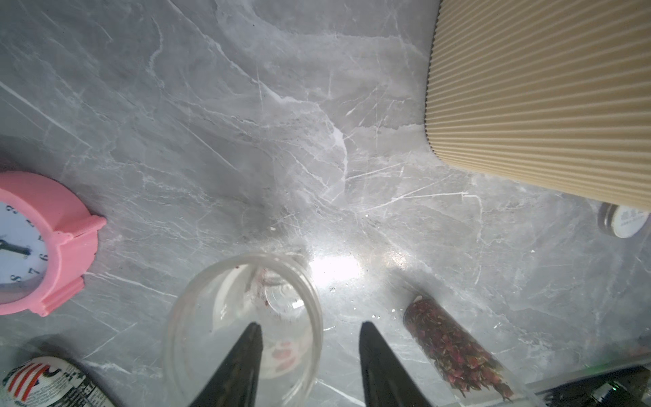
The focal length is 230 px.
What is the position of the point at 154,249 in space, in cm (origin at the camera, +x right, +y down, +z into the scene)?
(-16.0, 4.1, 22.8)

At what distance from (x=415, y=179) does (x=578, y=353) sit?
1.435 feet

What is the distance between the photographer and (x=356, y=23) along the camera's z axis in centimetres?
21.6

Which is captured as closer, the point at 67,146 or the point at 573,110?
the point at 573,110

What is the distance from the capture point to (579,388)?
15.01 inches

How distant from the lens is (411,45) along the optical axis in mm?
228

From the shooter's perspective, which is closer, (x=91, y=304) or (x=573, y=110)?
(x=573, y=110)

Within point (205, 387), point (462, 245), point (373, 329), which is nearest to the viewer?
point (205, 387)

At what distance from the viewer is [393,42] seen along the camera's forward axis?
0.737 feet

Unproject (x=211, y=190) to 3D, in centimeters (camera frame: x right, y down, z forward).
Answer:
(-10.3, -1.3, 22.5)

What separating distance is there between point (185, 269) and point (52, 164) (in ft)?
0.461

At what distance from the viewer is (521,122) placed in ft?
0.487

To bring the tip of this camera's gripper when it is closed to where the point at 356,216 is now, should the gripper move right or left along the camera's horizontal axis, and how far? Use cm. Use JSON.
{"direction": "right", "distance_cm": 4.7}

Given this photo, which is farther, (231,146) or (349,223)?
(349,223)

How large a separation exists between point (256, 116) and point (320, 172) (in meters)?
0.081

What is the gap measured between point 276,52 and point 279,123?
5.9 centimetres

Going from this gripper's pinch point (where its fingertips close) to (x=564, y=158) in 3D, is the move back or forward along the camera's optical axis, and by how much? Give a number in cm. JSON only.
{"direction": "forward", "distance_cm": 3.9}

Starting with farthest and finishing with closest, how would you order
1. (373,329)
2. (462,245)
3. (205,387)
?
(462,245) > (373,329) > (205,387)

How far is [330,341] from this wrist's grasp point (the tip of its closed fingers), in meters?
0.225

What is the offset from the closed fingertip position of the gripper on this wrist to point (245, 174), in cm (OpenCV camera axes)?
(-6.9, -7.9, 13.2)

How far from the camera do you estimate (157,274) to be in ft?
0.766

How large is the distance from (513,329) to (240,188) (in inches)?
17.12

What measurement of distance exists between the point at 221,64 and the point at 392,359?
0.778 feet

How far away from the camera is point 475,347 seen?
0.739 ft

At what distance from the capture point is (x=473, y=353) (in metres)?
0.220

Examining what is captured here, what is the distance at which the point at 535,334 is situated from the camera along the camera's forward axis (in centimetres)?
35.2

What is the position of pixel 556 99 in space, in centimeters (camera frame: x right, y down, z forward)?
(13.5, -5.5, 12.6)
